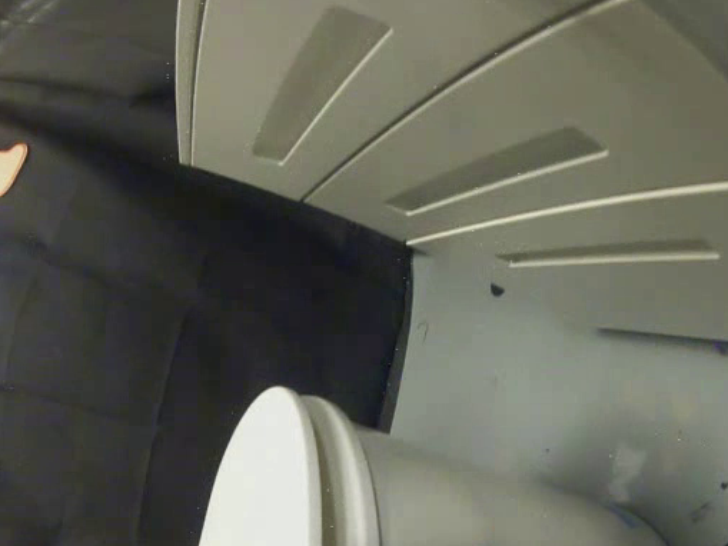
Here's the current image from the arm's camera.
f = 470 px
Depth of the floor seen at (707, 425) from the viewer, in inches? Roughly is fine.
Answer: around 17 inches
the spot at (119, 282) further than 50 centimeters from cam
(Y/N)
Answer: Y
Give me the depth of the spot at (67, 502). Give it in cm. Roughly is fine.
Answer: around 77 centimeters
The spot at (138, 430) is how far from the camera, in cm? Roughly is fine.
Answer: around 91 centimeters
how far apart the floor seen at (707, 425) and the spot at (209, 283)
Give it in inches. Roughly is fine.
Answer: around 41 inches
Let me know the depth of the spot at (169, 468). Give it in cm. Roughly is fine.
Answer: around 91 centimeters
